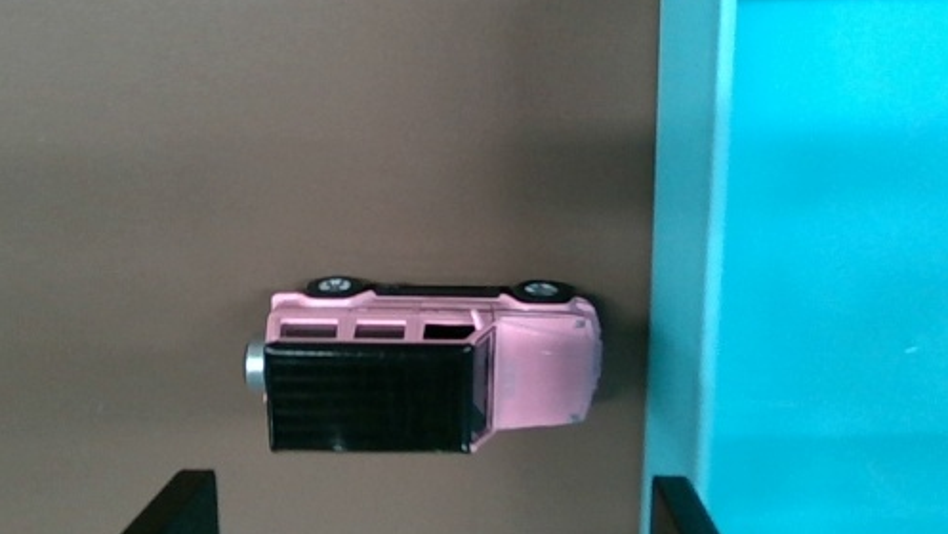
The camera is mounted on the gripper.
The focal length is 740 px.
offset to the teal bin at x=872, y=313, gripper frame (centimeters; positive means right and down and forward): 17, 0, 14
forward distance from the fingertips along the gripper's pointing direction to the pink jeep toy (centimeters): 9
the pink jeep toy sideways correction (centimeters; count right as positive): -3
